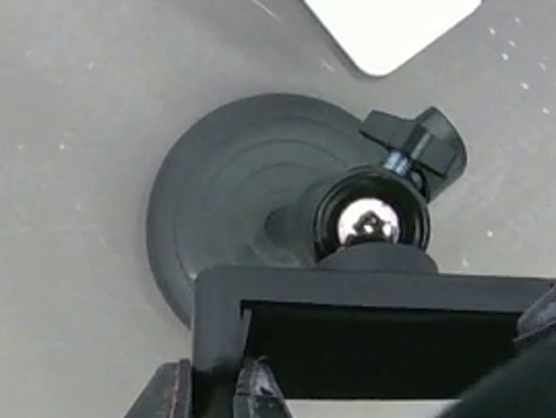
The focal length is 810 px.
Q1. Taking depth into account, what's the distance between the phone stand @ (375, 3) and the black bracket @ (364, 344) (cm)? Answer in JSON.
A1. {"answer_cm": 24.5}

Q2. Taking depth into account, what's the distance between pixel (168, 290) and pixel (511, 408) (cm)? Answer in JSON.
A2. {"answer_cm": 28.1}

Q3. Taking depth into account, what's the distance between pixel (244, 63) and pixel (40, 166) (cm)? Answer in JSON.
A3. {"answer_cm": 10.1}

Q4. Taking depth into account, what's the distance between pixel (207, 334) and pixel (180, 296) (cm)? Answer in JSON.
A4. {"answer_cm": 20.1}

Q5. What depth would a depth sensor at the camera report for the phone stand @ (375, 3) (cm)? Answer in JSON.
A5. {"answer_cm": 36.8}

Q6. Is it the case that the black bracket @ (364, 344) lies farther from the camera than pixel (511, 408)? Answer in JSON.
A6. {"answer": true}

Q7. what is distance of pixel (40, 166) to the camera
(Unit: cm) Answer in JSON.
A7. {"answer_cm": 35.1}

